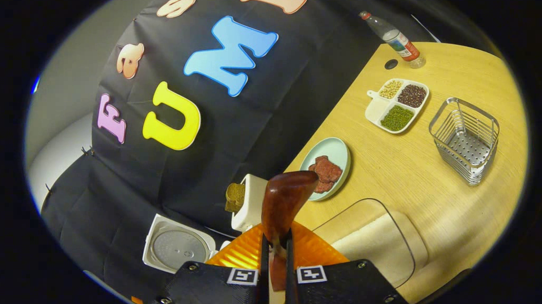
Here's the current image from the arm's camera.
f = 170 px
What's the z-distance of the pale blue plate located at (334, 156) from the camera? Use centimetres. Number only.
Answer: 45.7
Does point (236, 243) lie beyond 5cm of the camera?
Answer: yep
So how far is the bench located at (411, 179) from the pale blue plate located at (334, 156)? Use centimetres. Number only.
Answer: 24.8
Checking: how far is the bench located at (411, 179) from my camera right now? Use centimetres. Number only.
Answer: 22.3
